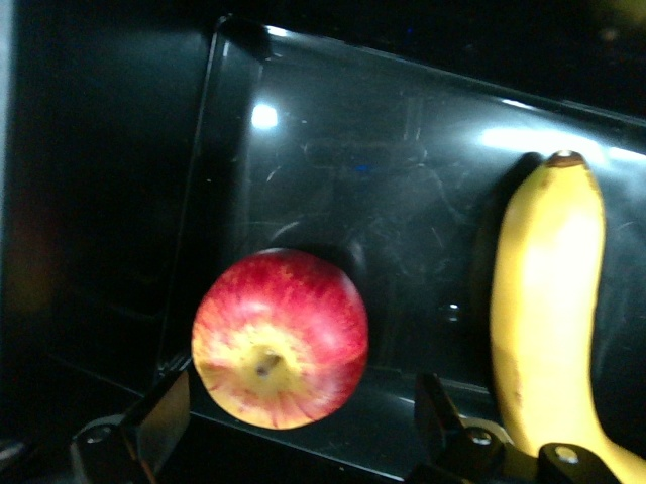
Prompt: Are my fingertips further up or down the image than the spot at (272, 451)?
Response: up

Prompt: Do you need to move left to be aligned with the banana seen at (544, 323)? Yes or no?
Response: no

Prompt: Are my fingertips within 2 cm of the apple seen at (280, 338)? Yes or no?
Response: no

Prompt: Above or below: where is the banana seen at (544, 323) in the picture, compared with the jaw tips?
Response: above

